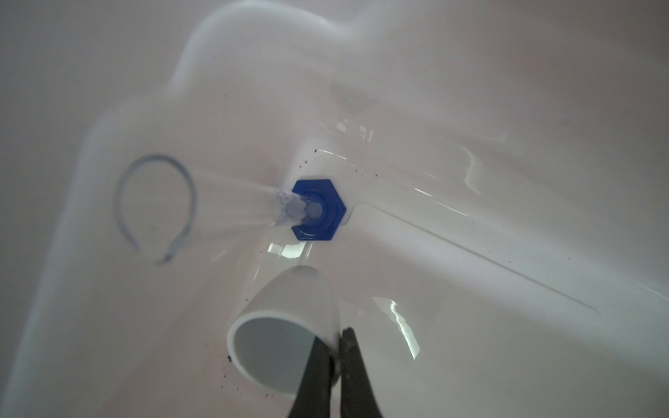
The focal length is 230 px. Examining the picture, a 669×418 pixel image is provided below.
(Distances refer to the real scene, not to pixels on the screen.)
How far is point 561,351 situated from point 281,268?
19.4 centimetres

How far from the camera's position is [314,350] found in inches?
3.15

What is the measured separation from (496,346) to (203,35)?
0.22 meters

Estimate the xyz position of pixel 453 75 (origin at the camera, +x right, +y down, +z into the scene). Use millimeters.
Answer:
(76, -79, 146)

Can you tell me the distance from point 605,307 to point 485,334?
74 millimetres

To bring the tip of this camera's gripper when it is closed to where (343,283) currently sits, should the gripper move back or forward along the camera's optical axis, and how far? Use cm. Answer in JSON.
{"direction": "forward", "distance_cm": 7.0}

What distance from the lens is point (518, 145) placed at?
14.6cm

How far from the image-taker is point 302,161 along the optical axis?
0.531ft

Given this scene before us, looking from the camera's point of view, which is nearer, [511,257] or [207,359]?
[511,257]

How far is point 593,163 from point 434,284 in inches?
4.61

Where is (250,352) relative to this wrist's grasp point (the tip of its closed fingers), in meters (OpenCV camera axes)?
(-0.033, 0.005, 0.003)

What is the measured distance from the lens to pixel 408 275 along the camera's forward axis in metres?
0.16

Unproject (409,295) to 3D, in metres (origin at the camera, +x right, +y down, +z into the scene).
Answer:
(0.053, 0.055, 0.161)

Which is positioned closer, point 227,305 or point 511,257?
point 511,257

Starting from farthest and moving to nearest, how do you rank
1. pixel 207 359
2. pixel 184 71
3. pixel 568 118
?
pixel 207 359, pixel 568 118, pixel 184 71

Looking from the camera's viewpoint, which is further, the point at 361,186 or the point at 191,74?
the point at 361,186

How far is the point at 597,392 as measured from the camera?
0.15m

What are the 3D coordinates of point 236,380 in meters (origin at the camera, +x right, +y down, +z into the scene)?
(-0.072, 0.119, 0.174)

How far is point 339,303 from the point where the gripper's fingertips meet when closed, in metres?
0.07

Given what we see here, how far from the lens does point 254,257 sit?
0.17 m

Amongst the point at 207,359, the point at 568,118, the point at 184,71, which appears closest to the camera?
the point at 184,71

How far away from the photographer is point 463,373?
6.30 inches

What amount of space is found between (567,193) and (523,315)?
3.07 inches

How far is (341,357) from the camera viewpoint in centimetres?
7.7

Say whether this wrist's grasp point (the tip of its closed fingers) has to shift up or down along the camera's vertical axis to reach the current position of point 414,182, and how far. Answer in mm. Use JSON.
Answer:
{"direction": "up", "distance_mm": 67}

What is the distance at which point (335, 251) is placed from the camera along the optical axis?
164 millimetres

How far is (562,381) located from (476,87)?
0.618ft
